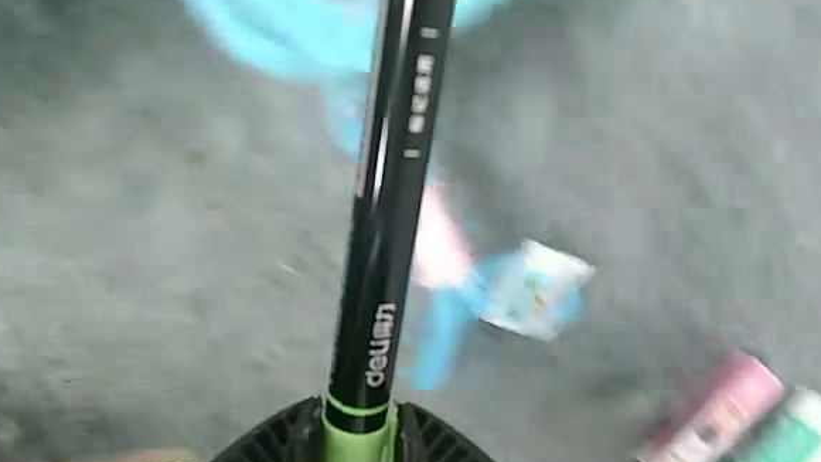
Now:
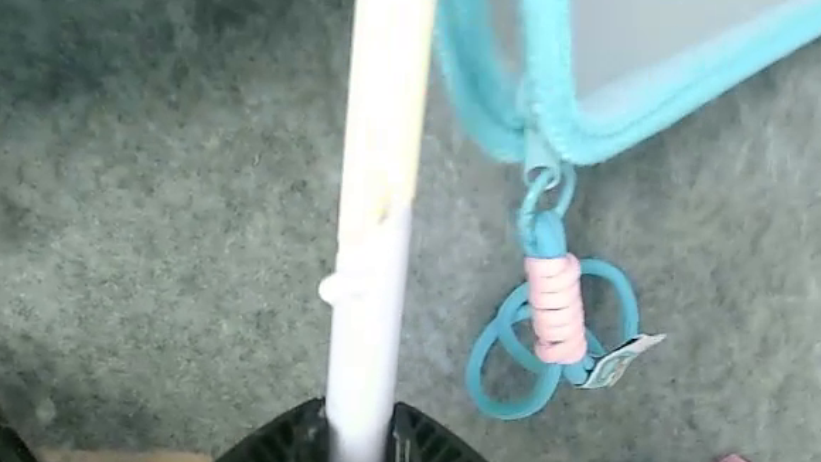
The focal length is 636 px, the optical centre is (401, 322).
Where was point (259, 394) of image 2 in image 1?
[213, 377]
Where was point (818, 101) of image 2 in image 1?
out of view
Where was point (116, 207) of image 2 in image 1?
[20, 215]
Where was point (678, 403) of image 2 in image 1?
[658, 303]
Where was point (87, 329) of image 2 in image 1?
[28, 344]
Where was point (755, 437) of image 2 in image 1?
[753, 326]
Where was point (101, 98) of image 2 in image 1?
out of view
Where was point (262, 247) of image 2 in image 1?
[177, 226]
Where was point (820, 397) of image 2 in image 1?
[817, 266]
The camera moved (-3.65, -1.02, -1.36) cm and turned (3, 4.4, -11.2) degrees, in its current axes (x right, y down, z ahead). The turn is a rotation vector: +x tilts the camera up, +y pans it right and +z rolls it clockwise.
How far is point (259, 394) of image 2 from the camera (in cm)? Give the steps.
In image 1: (213, 377)
Lens distortion: small
Corrected for the turn = (213, 377) rotated by (-3, -4.4, 11.2) degrees = (147, 369)
Shift in x = 147 − 259 = -112 px
Pixels from centre = 147 − 401 = -254 px
Depth = (focal length × move right − pixels from centre × move ahead) ÷ shift = (636 × (-3.65) − (-254) × (-1.36)) ÷ (-112) = (-2321.4 − 345.44) ÷ (-112) = -2666.84 ÷ (-112) = 23.8 cm
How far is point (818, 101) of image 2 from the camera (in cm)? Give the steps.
In image 1: out of view, so can't triangulate
Depth ≈ 23.8 cm
